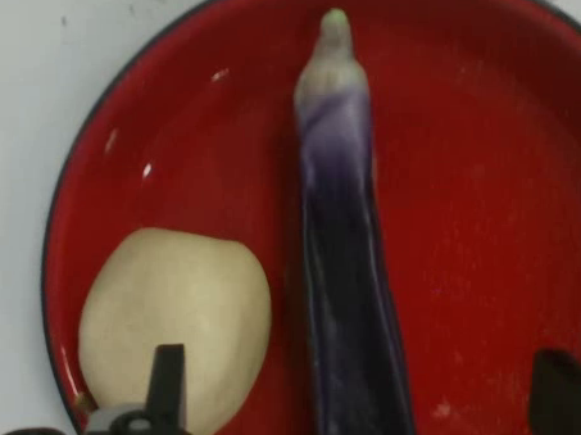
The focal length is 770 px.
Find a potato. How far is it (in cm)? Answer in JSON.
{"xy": [194, 290], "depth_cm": 27.0}
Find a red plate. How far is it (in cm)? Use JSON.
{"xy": [504, 108], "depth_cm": 30.0}
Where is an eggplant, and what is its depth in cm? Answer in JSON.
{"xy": [366, 425], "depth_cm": 27.6}
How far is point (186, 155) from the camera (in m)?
0.328
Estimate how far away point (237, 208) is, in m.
0.324
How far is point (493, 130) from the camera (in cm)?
30.2
